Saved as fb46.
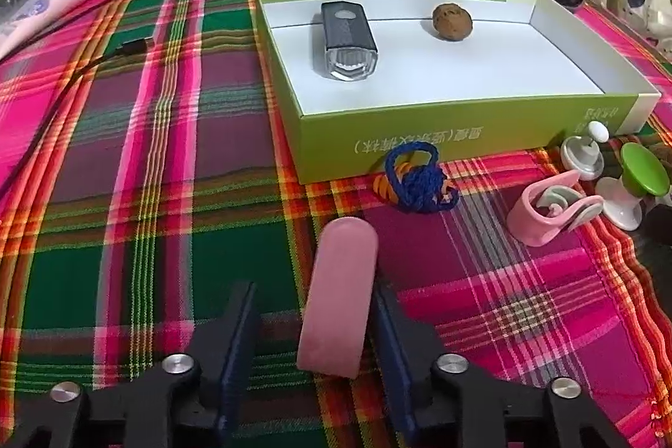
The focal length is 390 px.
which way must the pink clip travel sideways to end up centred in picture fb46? left
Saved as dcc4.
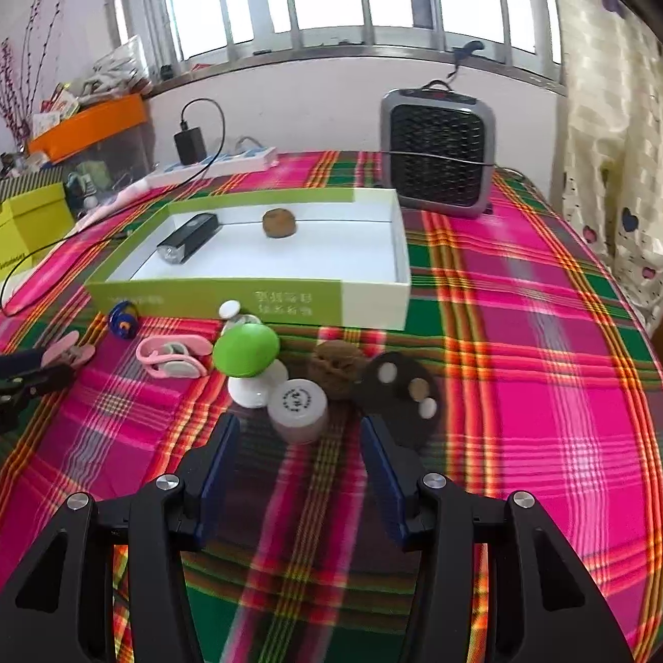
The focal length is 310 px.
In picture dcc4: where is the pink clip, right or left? left
